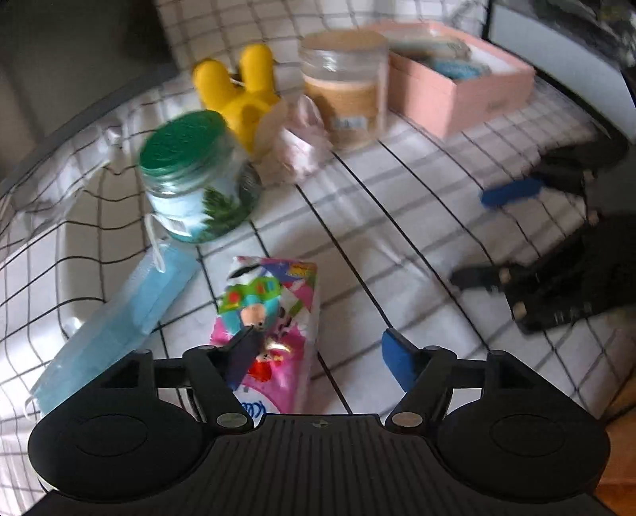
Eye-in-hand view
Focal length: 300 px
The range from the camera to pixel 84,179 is 23.0 cm.
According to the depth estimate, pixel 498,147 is 23.7 cm from the camera.
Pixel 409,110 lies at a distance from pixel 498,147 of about 9.8 cm.
